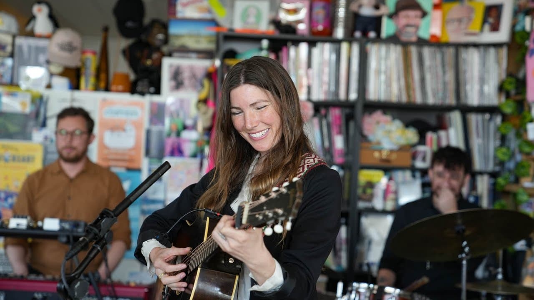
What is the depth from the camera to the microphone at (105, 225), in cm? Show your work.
Edge pixels: (162, 163), (76, 255)
Physical span parallel to the image plane ≈ 35.9 cm
Span in the image = √((162 - 76)² + (255 - 163)²) = 126 px
Focal length ≈ 530 px
Depth = focal length · physical span / span in the image = 530 · 35.9 / 126 = 151.0 cm
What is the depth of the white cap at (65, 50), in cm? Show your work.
Edge pixels: (65, 27), (65, 67)
Physical span parallel to the image plane ≈ 27.9 cm
Span in the image = 67 - 27 = 40 px
Depth = focal length · physical span / span in the image = 530 · 27.9 / 40 = 369.7 cm
